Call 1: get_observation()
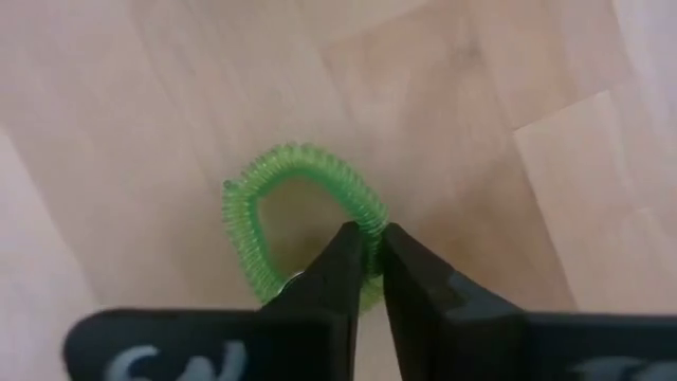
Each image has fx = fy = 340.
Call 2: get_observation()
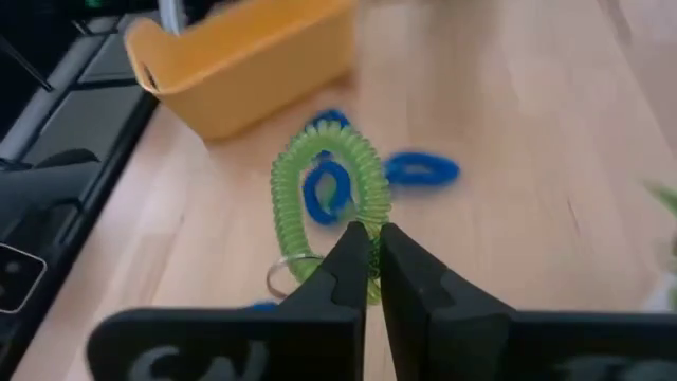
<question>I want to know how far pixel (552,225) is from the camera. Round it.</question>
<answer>~23 cm</answer>
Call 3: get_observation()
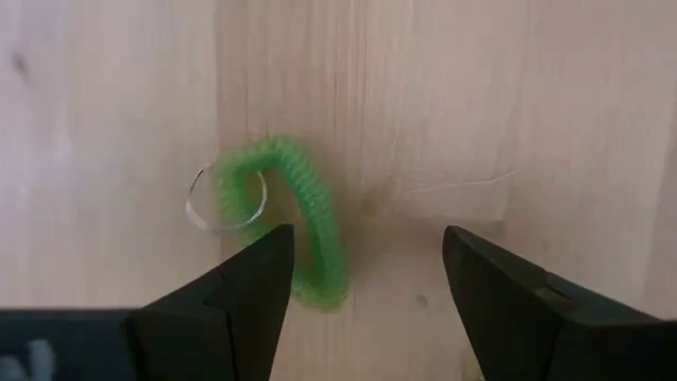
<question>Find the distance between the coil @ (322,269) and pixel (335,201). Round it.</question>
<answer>~2 cm</answer>
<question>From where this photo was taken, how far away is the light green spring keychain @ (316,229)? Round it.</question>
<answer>~11 cm</answer>
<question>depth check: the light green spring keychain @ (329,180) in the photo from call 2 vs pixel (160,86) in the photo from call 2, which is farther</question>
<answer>pixel (160,86) in the photo from call 2</answer>
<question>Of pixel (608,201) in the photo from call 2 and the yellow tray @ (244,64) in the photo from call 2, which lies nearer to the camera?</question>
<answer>pixel (608,201) in the photo from call 2</answer>
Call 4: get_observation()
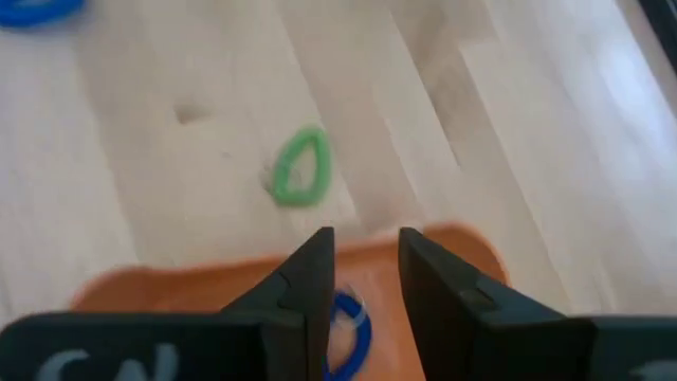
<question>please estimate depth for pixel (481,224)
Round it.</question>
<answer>~27 cm</answer>
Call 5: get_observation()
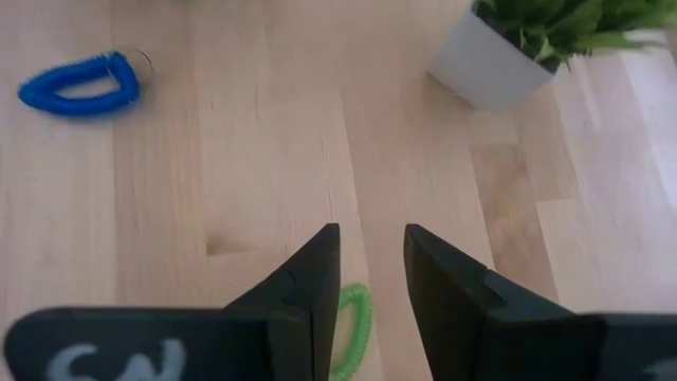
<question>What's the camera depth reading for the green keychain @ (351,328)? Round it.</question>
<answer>~21 cm</answer>
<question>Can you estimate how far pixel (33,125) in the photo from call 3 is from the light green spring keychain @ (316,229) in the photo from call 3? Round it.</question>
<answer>~10 cm</answer>
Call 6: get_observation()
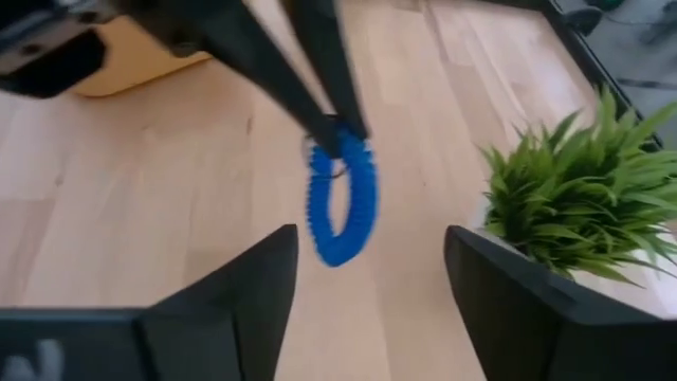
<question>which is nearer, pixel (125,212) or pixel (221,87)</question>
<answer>pixel (125,212)</answer>
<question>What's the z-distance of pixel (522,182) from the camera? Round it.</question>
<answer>~22 cm</answer>
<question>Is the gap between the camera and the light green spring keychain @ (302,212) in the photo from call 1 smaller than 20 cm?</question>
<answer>yes</answer>
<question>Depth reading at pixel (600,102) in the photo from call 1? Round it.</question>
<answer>~10 cm</answer>
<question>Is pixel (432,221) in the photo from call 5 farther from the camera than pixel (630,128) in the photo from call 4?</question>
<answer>no</answer>
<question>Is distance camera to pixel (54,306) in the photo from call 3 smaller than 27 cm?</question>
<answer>yes</answer>
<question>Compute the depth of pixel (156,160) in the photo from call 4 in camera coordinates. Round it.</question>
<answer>~22 cm</answer>
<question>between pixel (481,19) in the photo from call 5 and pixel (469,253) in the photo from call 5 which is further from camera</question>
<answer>pixel (469,253) in the photo from call 5</answer>
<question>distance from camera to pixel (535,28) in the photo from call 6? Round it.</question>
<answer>~55 cm</answer>
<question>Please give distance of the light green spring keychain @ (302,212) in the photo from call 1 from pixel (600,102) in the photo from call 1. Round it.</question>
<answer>~9 cm</answer>
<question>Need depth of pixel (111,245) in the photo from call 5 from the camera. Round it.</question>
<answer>~18 cm</answer>
